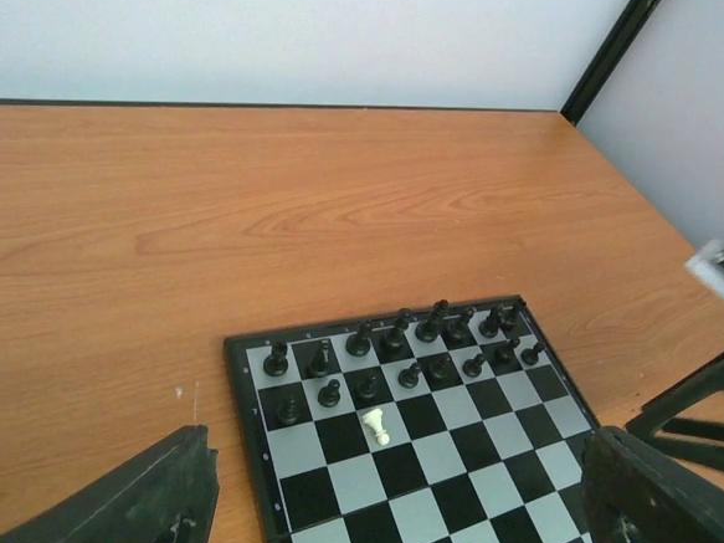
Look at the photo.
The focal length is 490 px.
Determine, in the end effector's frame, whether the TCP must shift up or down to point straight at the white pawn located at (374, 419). down
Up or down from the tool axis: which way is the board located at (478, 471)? down
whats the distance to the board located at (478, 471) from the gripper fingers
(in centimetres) 27.6
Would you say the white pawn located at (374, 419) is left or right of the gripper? left
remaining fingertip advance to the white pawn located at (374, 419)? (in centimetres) 19.6
